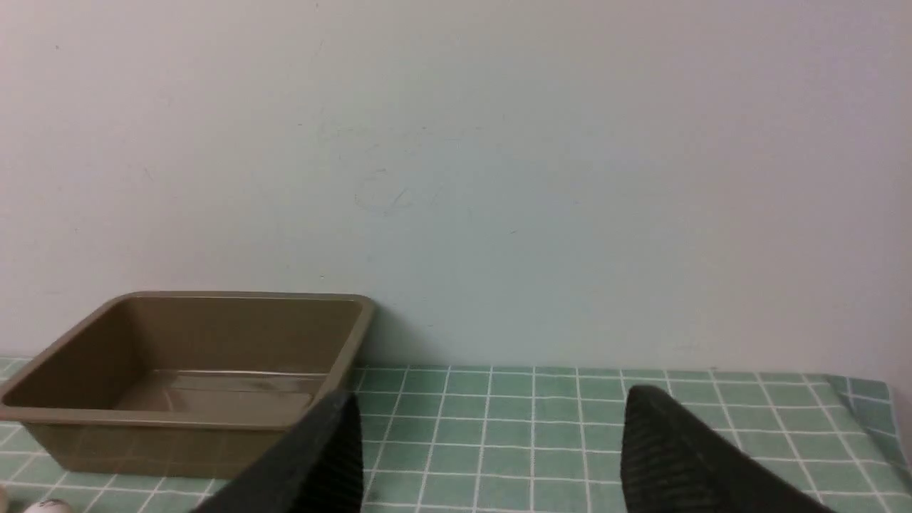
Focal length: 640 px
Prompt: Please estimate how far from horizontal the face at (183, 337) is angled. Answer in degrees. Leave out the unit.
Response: 82

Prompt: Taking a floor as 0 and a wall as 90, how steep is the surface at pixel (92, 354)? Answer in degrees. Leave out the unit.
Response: 78

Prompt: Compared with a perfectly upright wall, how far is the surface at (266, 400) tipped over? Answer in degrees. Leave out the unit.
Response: 90

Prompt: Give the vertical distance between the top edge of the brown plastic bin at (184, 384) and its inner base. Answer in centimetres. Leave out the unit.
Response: 9.0

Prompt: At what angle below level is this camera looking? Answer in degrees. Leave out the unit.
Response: 24

